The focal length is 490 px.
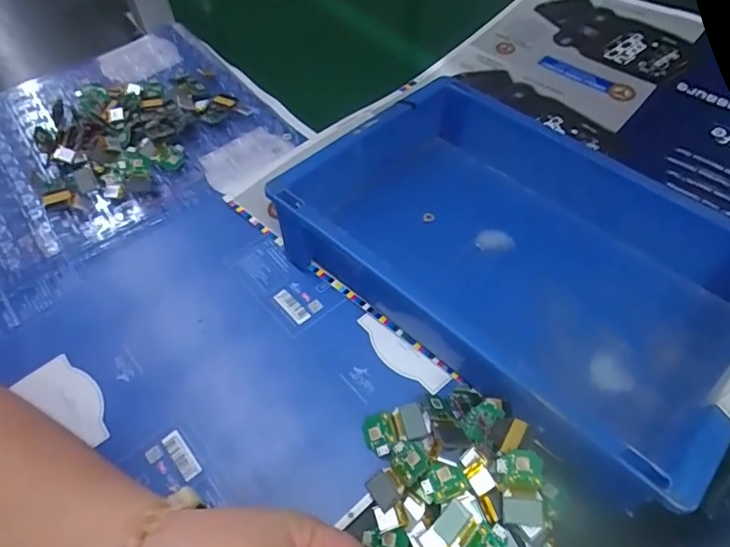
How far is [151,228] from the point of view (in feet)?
1.354

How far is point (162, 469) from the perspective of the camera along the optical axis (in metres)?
0.308

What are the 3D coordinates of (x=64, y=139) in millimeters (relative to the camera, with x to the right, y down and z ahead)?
(-266, -119, 439)

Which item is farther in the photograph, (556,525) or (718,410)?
(556,525)

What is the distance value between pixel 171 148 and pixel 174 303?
154mm

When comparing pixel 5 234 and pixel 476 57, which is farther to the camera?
pixel 476 57

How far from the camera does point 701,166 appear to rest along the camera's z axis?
0.469m

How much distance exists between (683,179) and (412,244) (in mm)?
281

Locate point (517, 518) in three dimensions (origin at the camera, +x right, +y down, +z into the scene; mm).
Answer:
(85, 138, 276)

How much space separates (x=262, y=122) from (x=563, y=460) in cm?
38.7

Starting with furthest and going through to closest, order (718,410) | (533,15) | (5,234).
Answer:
(533,15), (5,234), (718,410)

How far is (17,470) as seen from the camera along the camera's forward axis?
0.824ft

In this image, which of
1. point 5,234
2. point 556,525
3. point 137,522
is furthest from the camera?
point 5,234

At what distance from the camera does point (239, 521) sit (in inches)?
9.06

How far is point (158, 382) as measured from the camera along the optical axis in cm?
33.9

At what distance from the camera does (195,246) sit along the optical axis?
1.322ft

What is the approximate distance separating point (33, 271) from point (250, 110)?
237mm

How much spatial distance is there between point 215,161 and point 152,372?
0.669 feet

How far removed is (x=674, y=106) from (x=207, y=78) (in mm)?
489

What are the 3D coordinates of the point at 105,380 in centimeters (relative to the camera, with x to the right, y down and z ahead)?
(-17.7, 7.3, 33.9)

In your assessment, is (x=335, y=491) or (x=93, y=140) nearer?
(x=335, y=491)

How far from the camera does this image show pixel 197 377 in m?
0.339

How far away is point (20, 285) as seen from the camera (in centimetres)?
38.1
